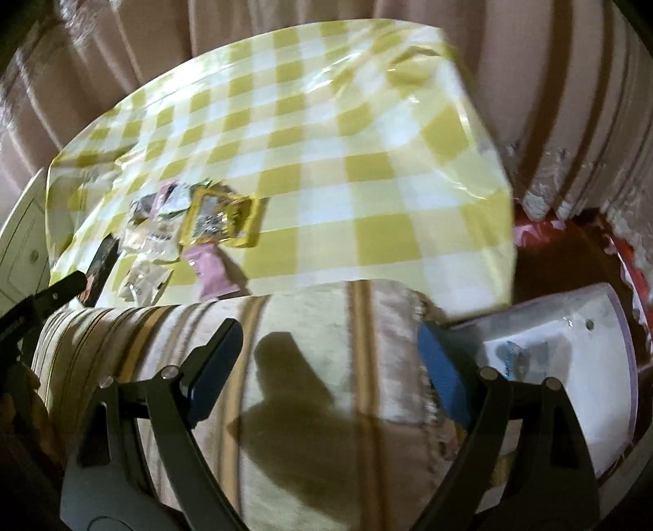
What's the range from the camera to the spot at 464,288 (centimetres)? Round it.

19

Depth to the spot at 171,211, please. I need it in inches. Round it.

11

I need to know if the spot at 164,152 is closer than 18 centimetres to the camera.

No

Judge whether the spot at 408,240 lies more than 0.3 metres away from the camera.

No

